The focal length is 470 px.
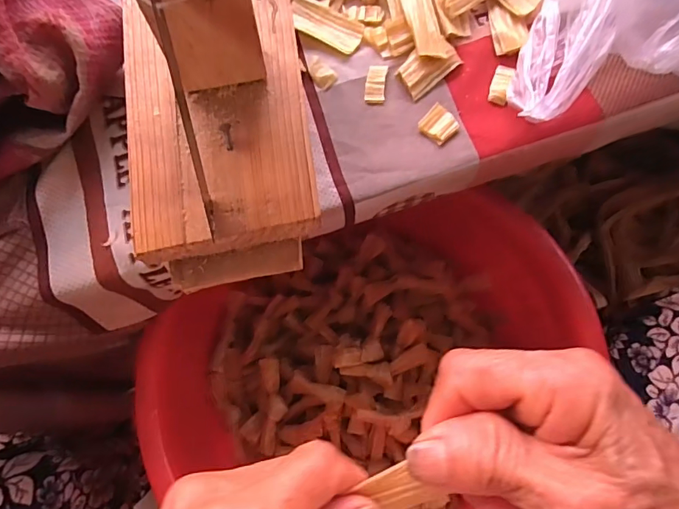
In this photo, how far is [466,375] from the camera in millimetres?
162

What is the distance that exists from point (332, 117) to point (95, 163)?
13.9cm

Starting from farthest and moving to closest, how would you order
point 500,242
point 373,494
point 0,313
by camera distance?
point 500,242 > point 0,313 > point 373,494

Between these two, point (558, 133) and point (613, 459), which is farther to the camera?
point (558, 133)

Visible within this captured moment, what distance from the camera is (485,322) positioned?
441mm

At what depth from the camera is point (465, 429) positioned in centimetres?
16.0

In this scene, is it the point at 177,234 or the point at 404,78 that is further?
the point at 404,78

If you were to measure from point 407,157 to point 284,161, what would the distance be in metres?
0.079

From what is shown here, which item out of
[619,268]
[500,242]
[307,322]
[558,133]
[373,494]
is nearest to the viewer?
[373,494]

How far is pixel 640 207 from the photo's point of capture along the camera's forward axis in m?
0.595

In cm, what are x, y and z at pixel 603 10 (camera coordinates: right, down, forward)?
(13.9, -12.9, 25.0)

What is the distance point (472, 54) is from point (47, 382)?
0.372 m

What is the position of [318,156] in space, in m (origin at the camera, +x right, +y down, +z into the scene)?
(-0.012, -0.056, 0.270)

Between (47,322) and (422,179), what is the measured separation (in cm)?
22.4

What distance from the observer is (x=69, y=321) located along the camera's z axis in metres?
0.266

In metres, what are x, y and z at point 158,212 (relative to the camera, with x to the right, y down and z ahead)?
(-0.084, -0.020, 0.219)

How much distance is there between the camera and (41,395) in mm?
346

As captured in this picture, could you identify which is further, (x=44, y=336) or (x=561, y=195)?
(x=561, y=195)

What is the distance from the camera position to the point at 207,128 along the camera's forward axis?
229 mm

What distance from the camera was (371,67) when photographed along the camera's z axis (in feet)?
0.927

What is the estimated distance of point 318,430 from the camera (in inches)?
14.85

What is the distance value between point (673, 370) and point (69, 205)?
0.363 metres
